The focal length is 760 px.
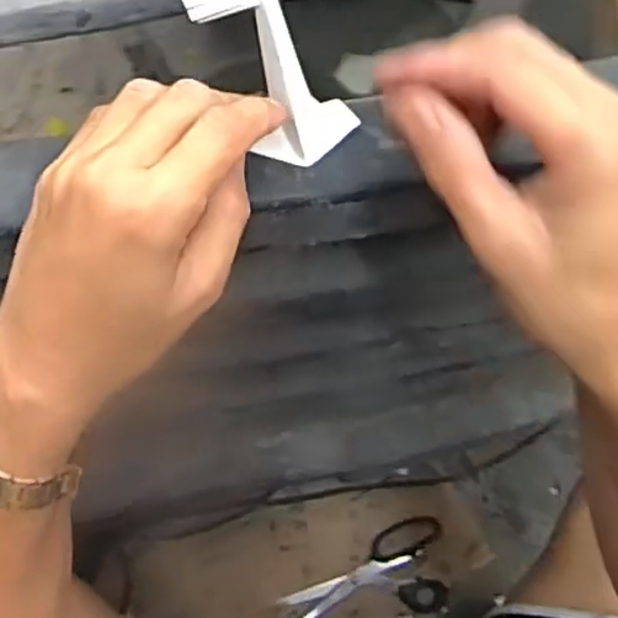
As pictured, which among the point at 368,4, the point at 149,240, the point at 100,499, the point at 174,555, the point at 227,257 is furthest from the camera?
the point at 368,4

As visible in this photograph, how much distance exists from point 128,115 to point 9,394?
0.361 ft

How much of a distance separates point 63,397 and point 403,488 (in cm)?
75.6

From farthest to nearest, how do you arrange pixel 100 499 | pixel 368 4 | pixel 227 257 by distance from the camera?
1. pixel 368 4
2. pixel 100 499
3. pixel 227 257

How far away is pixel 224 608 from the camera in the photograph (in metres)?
0.946

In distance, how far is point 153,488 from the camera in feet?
1.953

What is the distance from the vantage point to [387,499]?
0.974 m

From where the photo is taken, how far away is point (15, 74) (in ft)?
3.819

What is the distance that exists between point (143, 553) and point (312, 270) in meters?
0.693

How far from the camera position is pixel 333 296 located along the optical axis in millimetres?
379

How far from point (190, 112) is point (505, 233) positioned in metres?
0.114

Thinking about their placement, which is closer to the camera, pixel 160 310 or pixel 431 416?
pixel 160 310

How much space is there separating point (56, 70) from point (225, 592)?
816 millimetres

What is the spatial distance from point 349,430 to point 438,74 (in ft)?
1.158

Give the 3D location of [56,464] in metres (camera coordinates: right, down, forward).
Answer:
(-0.100, 0.061, 0.299)

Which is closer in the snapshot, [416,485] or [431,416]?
[431,416]

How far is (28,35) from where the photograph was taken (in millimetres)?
268

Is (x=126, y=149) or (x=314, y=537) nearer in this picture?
(x=126, y=149)

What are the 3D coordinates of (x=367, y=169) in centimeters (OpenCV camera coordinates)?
(2.5, -5.9, 32.1)

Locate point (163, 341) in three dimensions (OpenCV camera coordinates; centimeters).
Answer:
(-5.3, 1.2, 27.4)

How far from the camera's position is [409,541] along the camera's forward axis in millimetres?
961

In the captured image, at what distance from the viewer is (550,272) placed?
250mm

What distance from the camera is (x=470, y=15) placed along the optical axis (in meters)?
1.217
